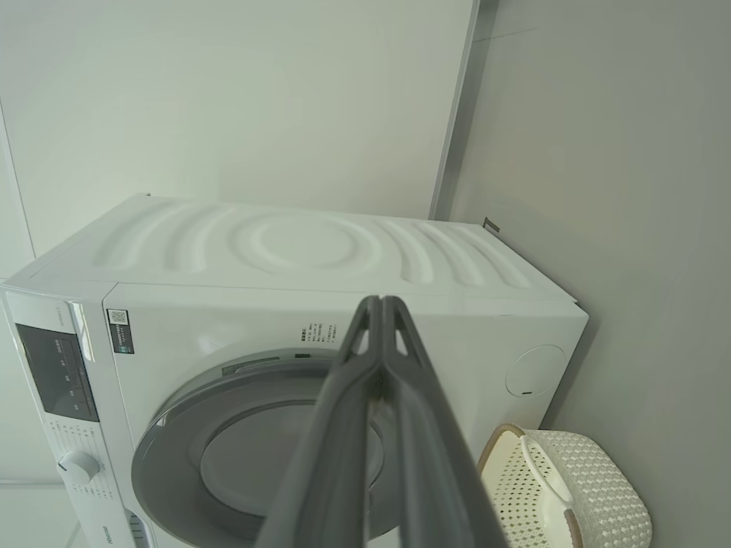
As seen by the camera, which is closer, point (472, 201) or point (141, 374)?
point (141, 374)

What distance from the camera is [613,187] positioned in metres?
0.56

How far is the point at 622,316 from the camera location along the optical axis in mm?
519

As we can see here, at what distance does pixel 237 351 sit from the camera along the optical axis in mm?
482

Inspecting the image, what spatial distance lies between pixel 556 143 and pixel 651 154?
8.33 inches

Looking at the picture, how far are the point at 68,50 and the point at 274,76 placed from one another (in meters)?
0.45

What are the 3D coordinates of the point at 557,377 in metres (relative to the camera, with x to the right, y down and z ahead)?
(0.318, 0.171, 0.606)

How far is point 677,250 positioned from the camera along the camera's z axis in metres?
0.46

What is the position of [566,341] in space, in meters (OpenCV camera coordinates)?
(0.316, 0.106, 0.582)

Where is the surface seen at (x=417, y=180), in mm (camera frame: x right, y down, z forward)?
(152, -273, 1124)

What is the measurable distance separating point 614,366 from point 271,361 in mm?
478

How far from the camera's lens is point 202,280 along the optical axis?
1.547 ft

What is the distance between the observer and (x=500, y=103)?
0.91m

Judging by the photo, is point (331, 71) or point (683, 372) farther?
point (331, 71)

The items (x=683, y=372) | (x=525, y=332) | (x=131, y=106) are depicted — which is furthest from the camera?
(x=131, y=106)

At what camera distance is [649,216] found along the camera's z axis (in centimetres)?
50.2

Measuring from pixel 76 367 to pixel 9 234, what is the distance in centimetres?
79.1

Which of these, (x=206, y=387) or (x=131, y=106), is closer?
(x=206, y=387)

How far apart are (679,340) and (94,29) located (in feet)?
4.02

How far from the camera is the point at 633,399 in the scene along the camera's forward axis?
0.48 m

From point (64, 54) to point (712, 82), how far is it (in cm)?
118.0

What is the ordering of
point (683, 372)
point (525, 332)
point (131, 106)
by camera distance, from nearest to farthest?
point (683, 372)
point (525, 332)
point (131, 106)

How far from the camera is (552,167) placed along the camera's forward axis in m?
0.70
